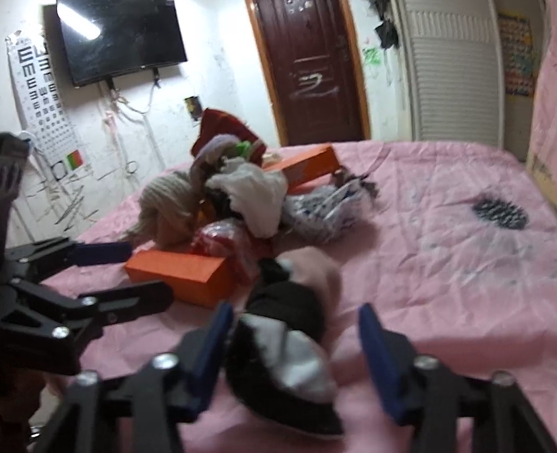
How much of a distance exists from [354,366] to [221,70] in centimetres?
248.9

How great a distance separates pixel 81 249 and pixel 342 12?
2.59m

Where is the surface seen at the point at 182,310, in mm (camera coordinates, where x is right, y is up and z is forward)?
(-63, -54, 167)

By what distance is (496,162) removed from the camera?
23.0 cm

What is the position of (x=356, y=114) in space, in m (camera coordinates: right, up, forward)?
(0.695, 1.033, 2.324)

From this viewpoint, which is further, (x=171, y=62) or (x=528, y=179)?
(x=171, y=62)

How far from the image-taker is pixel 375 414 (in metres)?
0.08

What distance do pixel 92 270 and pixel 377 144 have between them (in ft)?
1.17

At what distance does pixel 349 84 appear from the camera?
220.1 cm

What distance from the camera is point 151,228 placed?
0.746 ft

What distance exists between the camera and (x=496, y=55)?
44.96 inches

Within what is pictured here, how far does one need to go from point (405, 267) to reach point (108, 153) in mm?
1337

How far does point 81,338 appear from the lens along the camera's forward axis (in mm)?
97

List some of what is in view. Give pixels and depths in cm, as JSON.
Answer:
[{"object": "black-and-white sock", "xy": [286, 360], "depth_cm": 8.7}]

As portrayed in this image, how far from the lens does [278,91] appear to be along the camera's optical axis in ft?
7.77

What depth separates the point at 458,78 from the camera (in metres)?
1.35

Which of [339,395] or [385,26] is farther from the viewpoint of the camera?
[385,26]
